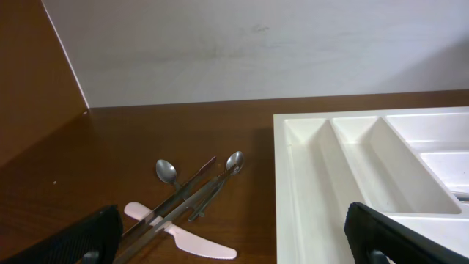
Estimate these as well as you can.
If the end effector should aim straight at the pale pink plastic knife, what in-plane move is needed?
Left 0.050 metres, then down 0.162 metres.

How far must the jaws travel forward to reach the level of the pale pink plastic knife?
0.118 metres.

